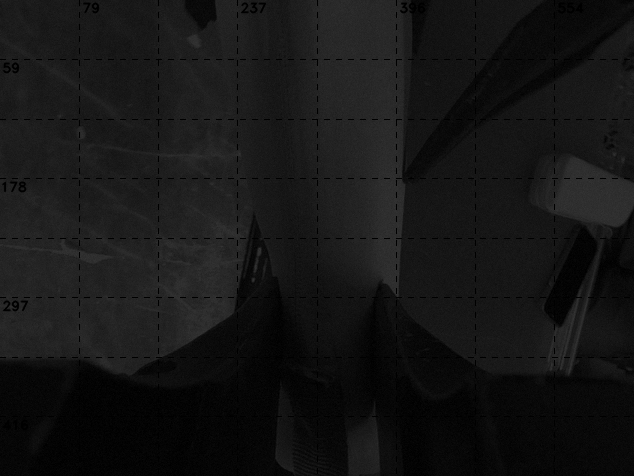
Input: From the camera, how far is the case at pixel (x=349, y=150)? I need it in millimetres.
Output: 114
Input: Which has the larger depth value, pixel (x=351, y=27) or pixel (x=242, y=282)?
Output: pixel (x=242, y=282)
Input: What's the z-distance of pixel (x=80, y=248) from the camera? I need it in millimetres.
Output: 320
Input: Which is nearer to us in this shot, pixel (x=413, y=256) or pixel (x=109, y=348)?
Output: pixel (x=109, y=348)
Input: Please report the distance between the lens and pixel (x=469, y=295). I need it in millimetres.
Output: 520
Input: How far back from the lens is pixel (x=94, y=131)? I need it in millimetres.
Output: 312
